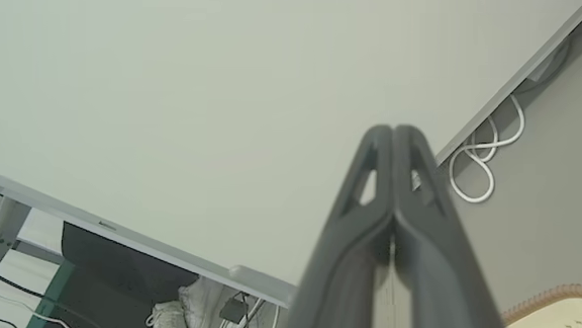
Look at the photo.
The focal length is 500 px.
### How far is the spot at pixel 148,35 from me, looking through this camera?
about 77.2 centimetres

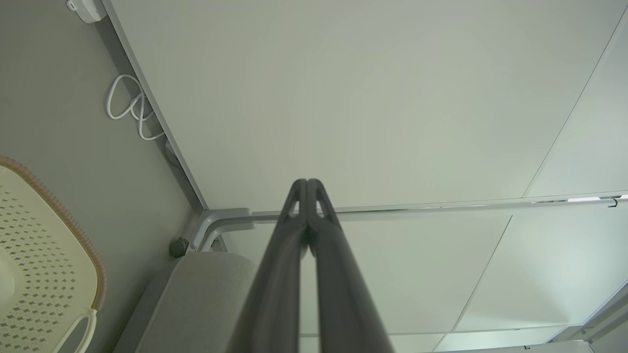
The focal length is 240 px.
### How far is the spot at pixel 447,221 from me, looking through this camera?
about 89.6 centimetres

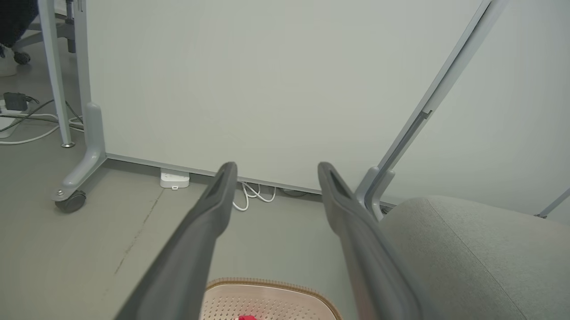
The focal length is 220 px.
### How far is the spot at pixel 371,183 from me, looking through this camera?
about 87.9 centimetres

